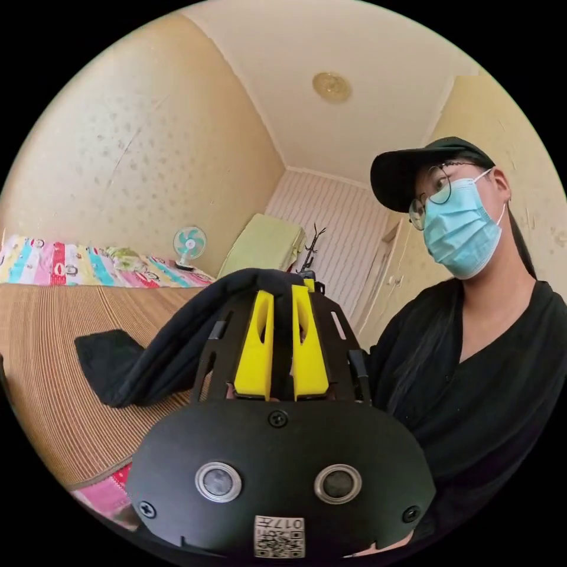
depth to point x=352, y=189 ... 269.7 cm.
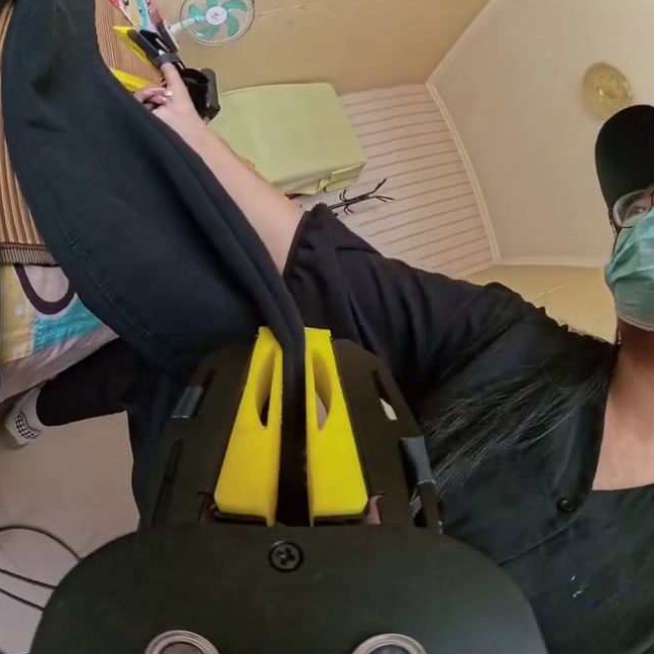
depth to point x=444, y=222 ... 286.5 cm.
